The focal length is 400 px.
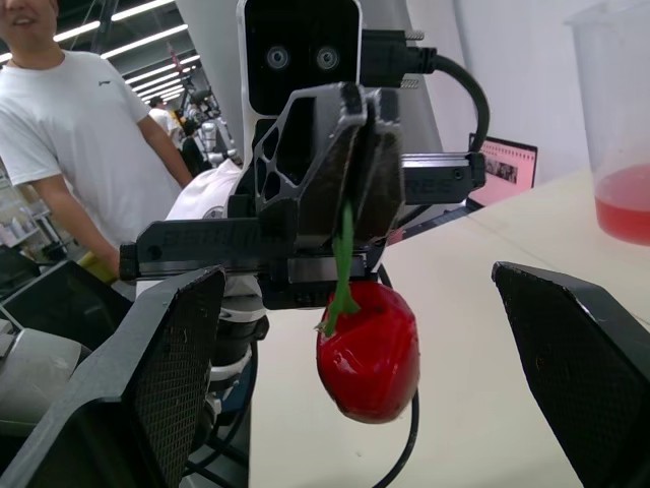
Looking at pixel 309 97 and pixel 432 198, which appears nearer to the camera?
pixel 309 97

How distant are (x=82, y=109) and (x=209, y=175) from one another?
1.089 metres

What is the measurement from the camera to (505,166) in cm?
92.2

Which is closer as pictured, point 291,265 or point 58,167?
point 291,265

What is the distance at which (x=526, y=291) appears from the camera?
0.088 metres

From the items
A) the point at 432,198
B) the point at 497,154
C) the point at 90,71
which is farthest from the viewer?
the point at 90,71

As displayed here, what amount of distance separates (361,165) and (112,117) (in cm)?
130.3

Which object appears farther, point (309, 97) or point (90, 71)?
point (90, 71)

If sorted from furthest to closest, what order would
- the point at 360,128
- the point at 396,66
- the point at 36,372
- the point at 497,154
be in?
1. the point at 497,154
2. the point at 36,372
3. the point at 396,66
4. the point at 360,128

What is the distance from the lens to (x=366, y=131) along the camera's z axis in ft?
0.228

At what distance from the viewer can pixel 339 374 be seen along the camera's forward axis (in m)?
0.090

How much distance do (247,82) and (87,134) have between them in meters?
1.178

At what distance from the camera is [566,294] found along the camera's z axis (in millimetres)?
73

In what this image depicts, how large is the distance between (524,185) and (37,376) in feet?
3.011

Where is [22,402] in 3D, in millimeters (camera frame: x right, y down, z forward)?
(-192, 98, 246)

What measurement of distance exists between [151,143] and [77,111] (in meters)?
0.242

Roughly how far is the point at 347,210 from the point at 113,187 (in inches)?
50.35

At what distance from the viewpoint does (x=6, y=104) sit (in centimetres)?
100.0

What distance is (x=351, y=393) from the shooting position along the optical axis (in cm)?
8.9

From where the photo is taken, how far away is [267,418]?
0.423 m

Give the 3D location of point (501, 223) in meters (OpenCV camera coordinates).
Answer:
(0.272, -0.035, 0.621)

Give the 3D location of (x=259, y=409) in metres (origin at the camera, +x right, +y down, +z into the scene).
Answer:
(-0.076, 0.182, 0.439)

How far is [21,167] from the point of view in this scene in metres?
1.027
